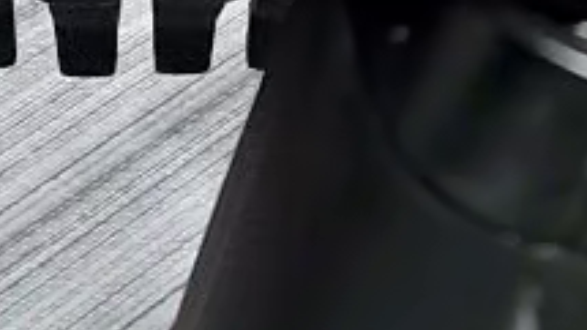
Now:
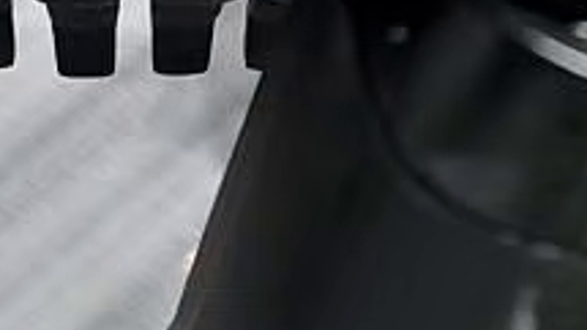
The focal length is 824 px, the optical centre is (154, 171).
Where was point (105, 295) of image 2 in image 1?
hidden
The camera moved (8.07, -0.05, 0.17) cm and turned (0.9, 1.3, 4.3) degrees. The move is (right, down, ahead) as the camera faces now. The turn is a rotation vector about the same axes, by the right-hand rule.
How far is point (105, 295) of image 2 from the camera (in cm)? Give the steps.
Same point in image 1: hidden, so can't triangulate
Estimated depth ≈ 60.2 cm
